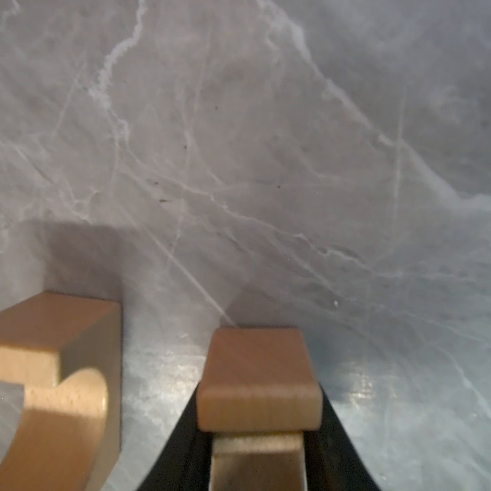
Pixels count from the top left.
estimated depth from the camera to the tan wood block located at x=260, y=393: 66 millimetres
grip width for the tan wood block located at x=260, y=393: 29 millimetres
